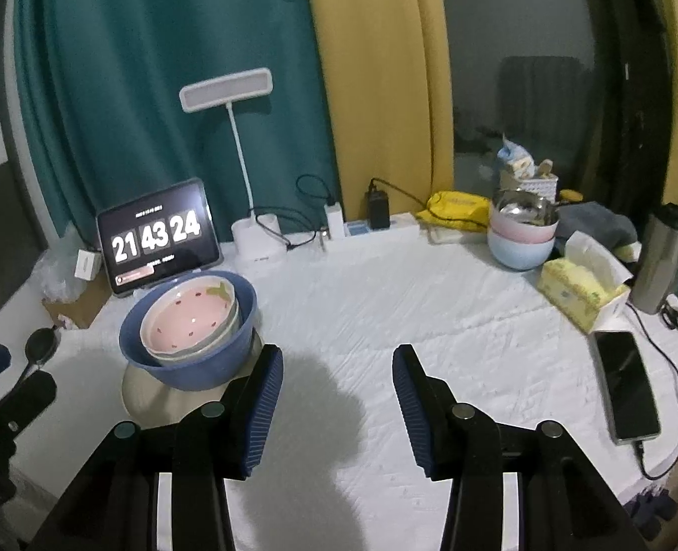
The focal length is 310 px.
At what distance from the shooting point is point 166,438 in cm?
6.9

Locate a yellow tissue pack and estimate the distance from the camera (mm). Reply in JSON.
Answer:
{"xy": [577, 294], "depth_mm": 311}

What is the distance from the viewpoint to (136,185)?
20.82 inches

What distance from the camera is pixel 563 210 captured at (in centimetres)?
46.5

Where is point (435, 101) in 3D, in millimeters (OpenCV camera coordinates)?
(170, -306, 465)

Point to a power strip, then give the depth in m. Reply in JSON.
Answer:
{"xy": [384, 235], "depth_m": 0.567}

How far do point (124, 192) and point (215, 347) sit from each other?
501 mm

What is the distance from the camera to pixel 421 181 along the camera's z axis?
1.887ft

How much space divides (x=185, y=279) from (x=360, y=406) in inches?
10.25

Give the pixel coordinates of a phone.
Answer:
(627, 384)

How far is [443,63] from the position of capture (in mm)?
413

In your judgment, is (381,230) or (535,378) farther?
(381,230)

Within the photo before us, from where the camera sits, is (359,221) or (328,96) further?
(359,221)

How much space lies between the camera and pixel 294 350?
380 millimetres

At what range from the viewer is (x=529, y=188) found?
47.6cm

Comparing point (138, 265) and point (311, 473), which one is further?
point (138, 265)

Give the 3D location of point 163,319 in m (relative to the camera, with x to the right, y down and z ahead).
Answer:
(-0.208, 0.053, 0.322)

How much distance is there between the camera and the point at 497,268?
0.460 meters

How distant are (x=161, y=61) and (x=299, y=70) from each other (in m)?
0.282

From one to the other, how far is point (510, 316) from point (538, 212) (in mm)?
186
